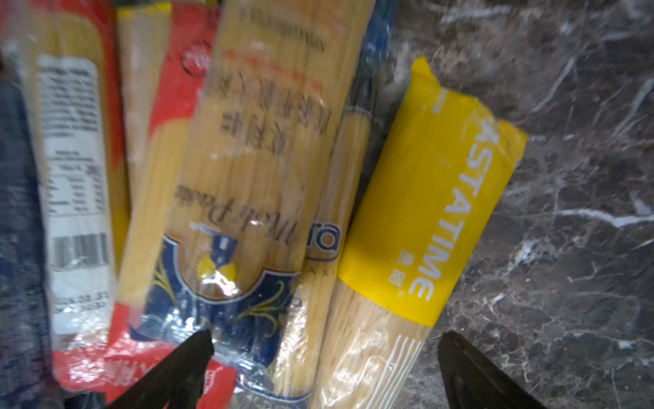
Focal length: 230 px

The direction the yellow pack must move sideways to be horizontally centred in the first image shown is left.
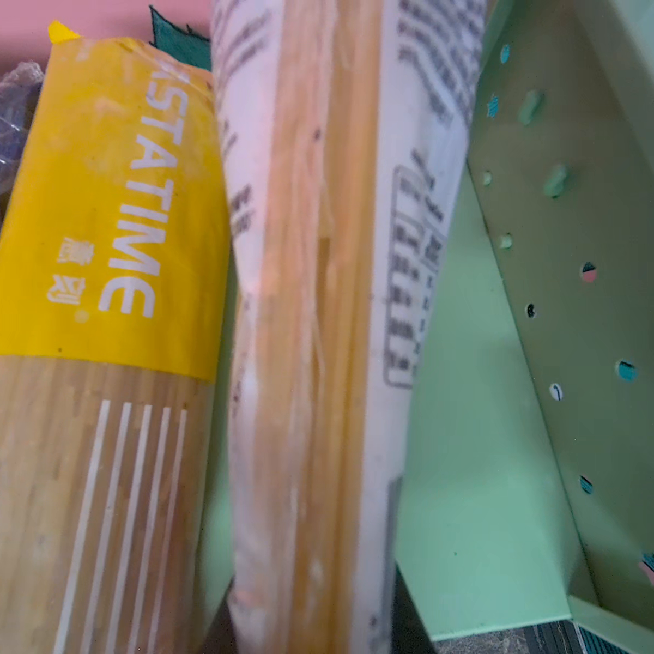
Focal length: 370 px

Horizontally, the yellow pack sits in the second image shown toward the left.
